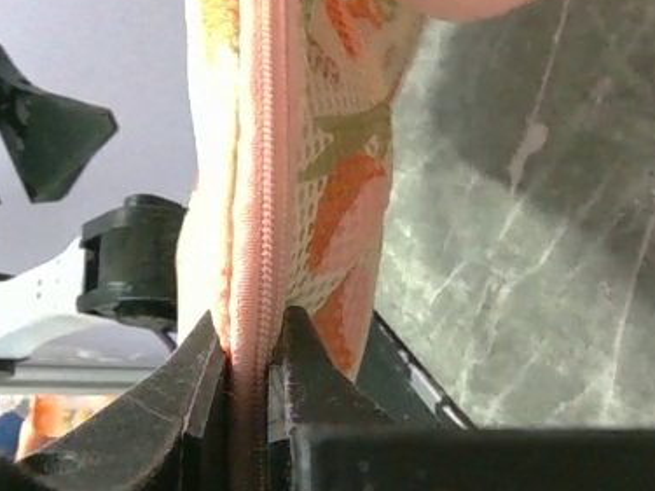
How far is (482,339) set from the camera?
344 mm

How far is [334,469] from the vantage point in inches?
1.31

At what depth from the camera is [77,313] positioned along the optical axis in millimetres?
537

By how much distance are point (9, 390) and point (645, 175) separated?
73.3cm

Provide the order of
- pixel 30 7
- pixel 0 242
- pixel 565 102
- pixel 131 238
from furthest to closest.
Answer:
pixel 0 242
pixel 30 7
pixel 131 238
pixel 565 102

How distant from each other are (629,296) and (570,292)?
30 mm

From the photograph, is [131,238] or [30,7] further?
[30,7]

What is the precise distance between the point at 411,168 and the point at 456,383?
12.3 cm

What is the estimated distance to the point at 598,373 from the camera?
278 millimetres

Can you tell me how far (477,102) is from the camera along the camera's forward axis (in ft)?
1.192

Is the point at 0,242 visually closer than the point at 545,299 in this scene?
No

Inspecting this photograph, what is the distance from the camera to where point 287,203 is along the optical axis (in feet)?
0.383

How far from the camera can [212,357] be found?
11.0cm

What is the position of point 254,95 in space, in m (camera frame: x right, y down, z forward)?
(-0.011, -0.023, 0.114)

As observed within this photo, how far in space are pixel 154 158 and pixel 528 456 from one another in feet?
2.647

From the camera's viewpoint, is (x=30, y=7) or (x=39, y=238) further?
(x=39, y=238)

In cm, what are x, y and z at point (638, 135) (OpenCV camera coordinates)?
(10.8, -3.9, 26.9)

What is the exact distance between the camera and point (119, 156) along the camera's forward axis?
2.618 ft

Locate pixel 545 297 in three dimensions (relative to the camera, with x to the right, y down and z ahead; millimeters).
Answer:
(87, 21, 307)

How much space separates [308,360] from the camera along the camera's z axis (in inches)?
4.23

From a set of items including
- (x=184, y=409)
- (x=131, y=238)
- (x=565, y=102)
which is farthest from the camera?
(x=131, y=238)

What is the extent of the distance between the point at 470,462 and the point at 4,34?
78.6cm

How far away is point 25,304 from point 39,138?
0.240m
